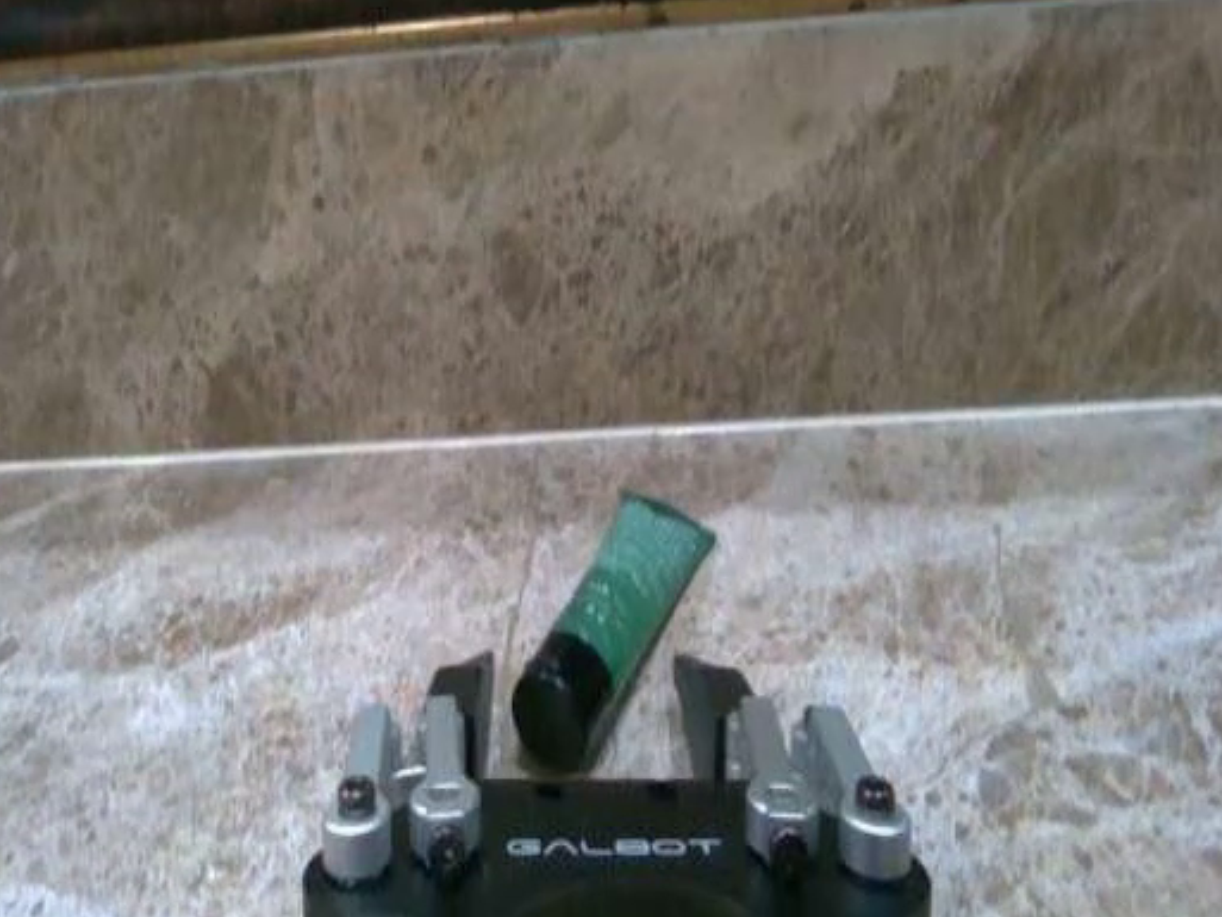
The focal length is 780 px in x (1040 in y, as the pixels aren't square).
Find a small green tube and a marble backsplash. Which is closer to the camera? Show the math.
Small green tube: at (608, 613), depth ≈ 22.7 cm
Marble backsplash: at (541, 239), depth ≈ 30.0 cm
Depths: 22.7 < 30.0
Closer: small green tube
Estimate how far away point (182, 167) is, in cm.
29.7
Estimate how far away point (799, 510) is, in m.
0.28
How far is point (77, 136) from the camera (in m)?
0.30
